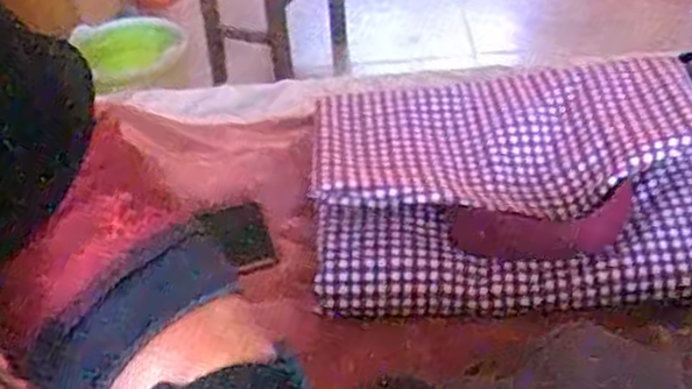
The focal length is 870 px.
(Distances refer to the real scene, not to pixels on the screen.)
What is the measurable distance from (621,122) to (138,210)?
493 millimetres

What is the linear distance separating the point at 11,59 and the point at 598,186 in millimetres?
487

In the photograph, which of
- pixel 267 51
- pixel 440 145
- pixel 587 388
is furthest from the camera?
pixel 267 51

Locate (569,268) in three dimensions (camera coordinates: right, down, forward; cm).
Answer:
(16.8, 5.6, 65.7)

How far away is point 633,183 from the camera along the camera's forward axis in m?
0.668

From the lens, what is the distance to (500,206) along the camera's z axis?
69.0cm

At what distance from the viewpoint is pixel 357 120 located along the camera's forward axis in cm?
76.7

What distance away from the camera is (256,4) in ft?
7.121

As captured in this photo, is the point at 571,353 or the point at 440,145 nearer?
the point at 571,353

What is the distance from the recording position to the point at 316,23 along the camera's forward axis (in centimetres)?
237.8

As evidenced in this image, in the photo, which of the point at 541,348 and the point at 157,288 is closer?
the point at 157,288

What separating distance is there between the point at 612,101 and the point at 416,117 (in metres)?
0.166

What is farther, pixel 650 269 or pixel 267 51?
pixel 267 51

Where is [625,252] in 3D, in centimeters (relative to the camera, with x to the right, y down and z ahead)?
(21.0, 4.3, 65.4)

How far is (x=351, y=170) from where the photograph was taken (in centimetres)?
71.5

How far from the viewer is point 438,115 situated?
0.768 metres

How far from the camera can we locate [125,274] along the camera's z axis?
30.9 centimetres

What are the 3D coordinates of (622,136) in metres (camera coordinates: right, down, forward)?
(0.221, -0.046, 0.695)

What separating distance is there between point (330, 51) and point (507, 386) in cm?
189.8

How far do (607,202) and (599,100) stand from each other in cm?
11.7

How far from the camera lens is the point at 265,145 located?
88.3 centimetres

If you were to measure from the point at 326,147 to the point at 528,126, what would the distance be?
173 mm

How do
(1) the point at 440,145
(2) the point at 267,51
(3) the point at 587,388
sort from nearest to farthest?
1. (3) the point at 587,388
2. (1) the point at 440,145
3. (2) the point at 267,51
